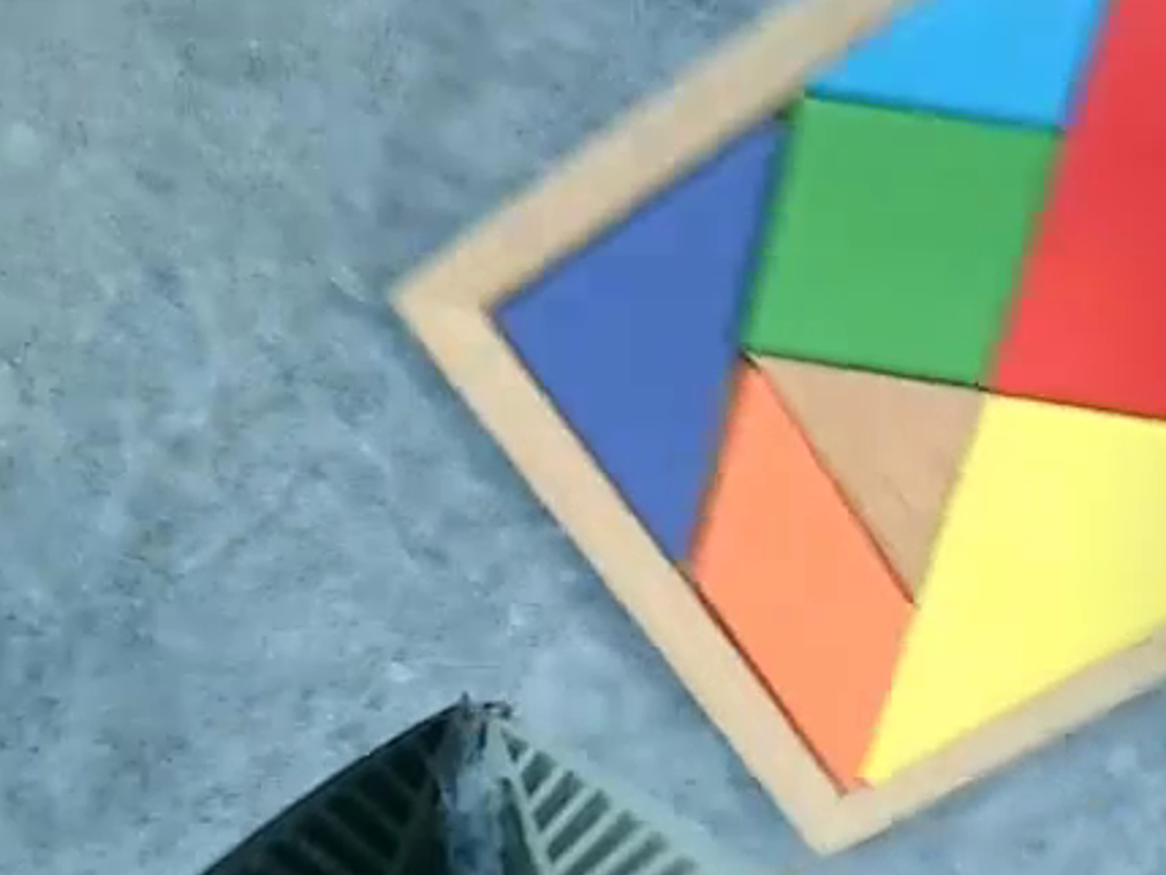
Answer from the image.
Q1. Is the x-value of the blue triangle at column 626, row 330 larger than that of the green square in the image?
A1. no

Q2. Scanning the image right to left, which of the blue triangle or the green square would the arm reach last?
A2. the blue triangle

